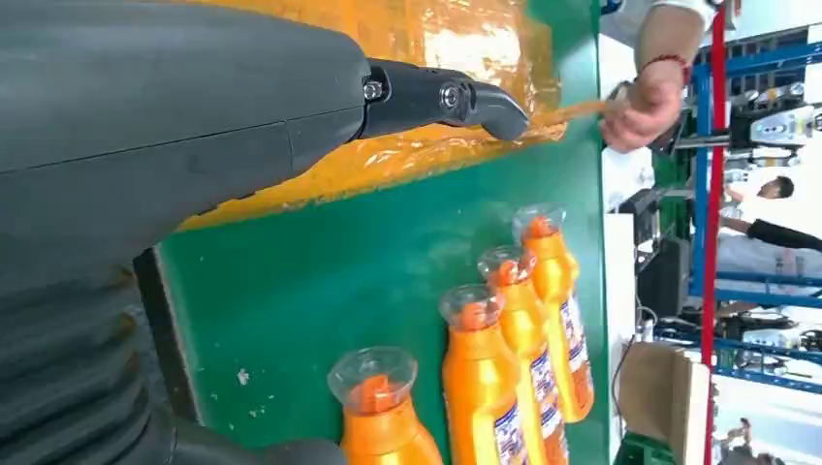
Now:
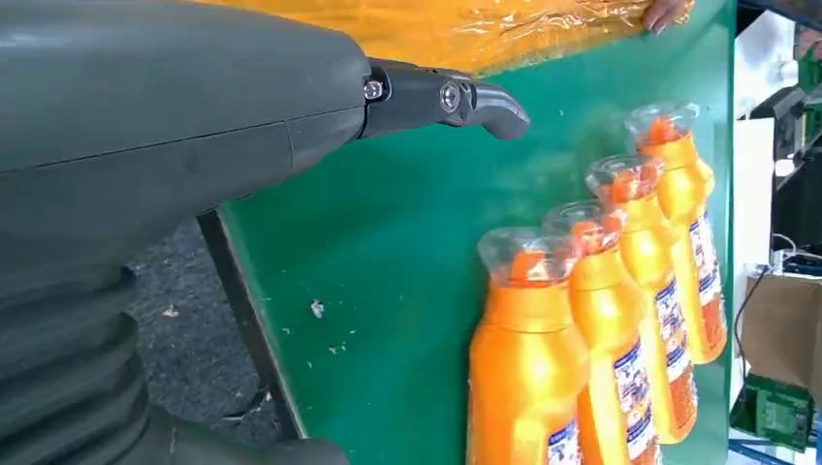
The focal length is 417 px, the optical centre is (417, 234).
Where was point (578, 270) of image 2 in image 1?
[466, 343]
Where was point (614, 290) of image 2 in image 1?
[495, 358]
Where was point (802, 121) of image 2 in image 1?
[656, 216]
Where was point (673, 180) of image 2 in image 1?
[546, 268]
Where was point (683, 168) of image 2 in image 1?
[554, 258]
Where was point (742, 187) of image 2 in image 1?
[612, 269]
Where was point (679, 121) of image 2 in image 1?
[550, 222]
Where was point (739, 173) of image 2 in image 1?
[609, 257]
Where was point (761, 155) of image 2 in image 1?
[625, 244]
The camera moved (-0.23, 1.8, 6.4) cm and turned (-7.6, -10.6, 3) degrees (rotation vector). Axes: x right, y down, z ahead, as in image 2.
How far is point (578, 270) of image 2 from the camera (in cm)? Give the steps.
In image 1: (466, 343)
Lens distortion: small
With the camera's turn undone = (466, 343) rotated by (7.6, 10.6, -3) degrees = (549, 284)
Parallax in x = 549 - 578 = -29 px
Pixels from centre = 549 - 417 = 132 px
Depth = (focal length · move right - pixels from centre · move ahead) / parallax = (417 · (-0.23) - 132 · 6.4) / (-29) = (-95.91 - 844.8) / (-29) = -940.71 / (-29) = 32.4 cm
